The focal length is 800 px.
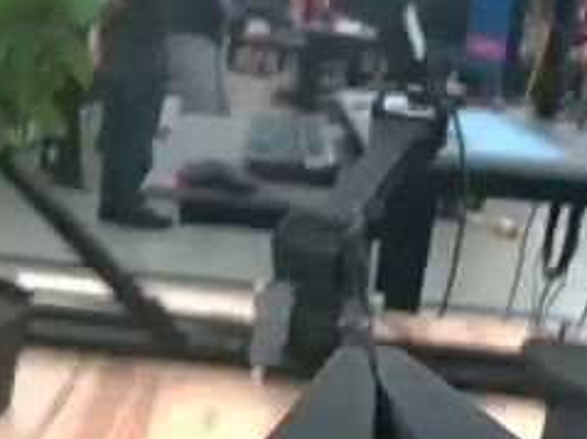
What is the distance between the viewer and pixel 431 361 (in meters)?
0.83

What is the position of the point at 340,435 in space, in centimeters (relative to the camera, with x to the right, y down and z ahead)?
(0.5, 2.1, 7.7)

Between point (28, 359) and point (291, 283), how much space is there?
0.27 m

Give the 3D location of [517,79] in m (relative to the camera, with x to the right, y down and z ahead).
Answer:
(0.311, -0.194, 1.116)

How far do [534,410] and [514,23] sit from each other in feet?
1.83

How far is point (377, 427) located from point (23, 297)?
2.182ft

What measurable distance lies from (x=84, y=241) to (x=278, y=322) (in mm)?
215

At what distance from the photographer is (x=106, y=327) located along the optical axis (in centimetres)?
83.1

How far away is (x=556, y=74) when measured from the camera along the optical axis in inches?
62.44

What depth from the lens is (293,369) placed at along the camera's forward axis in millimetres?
795

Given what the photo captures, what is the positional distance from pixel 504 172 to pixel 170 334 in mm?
641

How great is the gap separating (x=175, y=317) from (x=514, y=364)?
1.183ft

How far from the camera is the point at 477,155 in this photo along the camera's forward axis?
124.2 cm

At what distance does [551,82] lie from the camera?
1590 millimetres

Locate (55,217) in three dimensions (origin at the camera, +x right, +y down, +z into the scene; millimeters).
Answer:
(-232, -2, 776)

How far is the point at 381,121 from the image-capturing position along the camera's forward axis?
35.86 inches

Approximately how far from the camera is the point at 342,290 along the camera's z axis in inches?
31.38

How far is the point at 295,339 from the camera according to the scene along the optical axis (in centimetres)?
80.4
